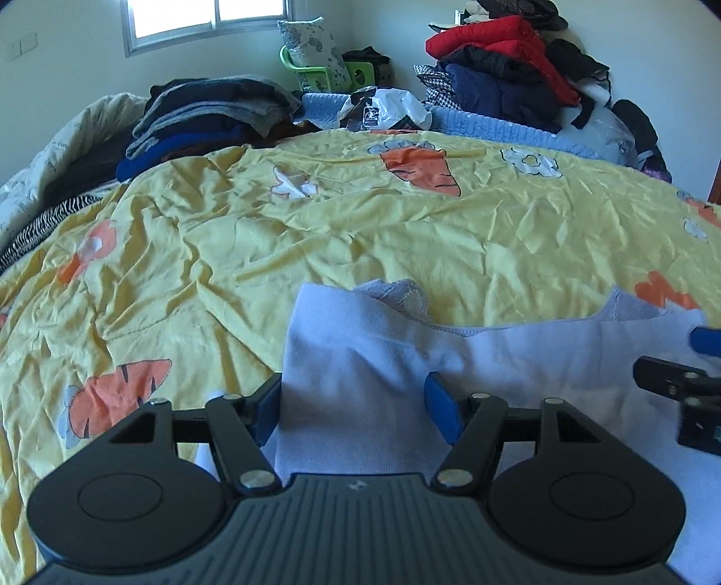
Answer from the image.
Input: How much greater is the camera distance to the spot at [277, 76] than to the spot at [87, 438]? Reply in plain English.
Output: The camera's distance to the spot at [277, 76] is greater than its distance to the spot at [87, 438] by 65.4 in.
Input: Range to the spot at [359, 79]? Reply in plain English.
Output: In camera coordinates, the spot at [359, 79] has a depth of 72.8 in.
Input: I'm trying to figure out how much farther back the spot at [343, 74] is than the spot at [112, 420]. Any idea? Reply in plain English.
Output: The difference in camera distance, the spot at [343, 74] minus the spot at [112, 420], is 62.4 in.
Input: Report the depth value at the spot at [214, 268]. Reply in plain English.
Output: The spot at [214, 268] appears at a camera distance of 9.7 in.
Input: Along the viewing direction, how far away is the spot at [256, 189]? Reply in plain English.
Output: The distance from the camera to the spot at [256, 189] comes out to 13.8 in.
